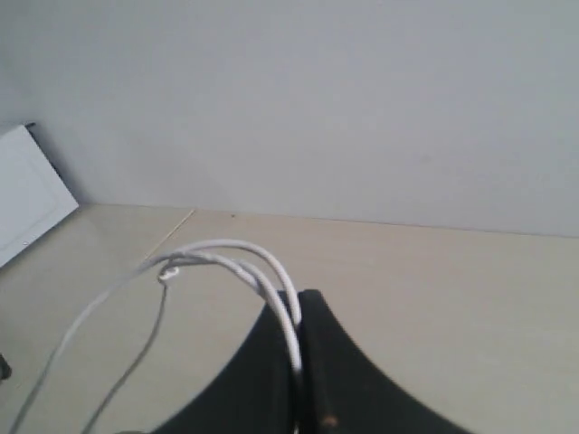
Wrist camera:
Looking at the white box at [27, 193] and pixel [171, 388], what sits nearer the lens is pixel [171, 388].
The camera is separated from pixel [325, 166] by 72.9 cm.
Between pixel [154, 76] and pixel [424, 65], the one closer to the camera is pixel [424, 65].
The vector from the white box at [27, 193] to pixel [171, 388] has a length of 72.6 cm.
